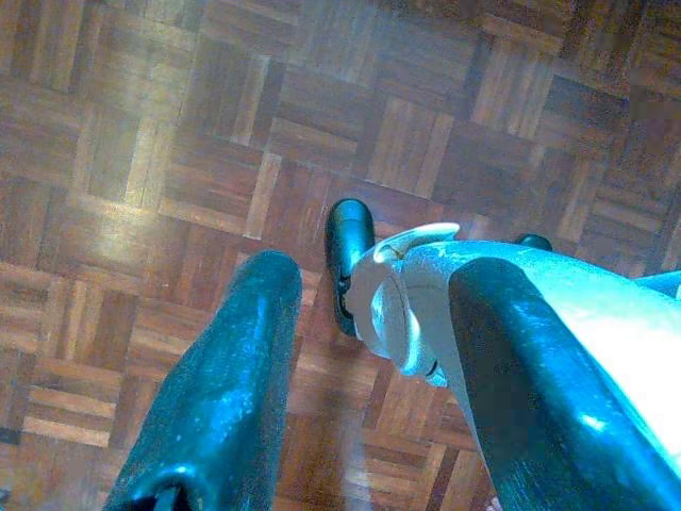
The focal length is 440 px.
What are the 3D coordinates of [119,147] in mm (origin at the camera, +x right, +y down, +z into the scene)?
(-312, -149, 607)

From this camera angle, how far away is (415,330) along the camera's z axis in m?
0.243

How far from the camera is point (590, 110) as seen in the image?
0.652 meters

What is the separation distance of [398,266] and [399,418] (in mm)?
485

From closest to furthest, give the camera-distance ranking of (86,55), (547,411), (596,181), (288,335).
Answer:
(547,411), (288,335), (86,55), (596,181)

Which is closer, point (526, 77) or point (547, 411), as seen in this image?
point (547, 411)

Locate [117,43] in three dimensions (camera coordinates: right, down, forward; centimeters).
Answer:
(-30.5, -28.7, 58.8)

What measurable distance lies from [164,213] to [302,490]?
49.7 cm

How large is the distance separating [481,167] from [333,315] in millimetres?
319

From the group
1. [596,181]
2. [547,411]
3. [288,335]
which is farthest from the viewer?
[596,181]

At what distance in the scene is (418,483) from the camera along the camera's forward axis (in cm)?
72.5

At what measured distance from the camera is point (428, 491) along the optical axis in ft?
2.393

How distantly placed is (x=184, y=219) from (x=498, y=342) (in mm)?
613

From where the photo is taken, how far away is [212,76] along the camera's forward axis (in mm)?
602

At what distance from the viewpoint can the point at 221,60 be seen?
0.600 metres

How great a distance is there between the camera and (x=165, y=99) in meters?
0.602

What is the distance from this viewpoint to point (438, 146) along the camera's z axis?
2.103ft

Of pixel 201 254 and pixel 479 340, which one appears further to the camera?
pixel 201 254

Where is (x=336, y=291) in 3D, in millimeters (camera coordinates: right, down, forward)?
(-6, 55, 622)

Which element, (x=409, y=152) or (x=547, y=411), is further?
(x=409, y=152)

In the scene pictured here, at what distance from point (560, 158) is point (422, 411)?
1.501 feet

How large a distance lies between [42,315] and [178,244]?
231 mm

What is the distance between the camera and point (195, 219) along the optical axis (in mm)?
629
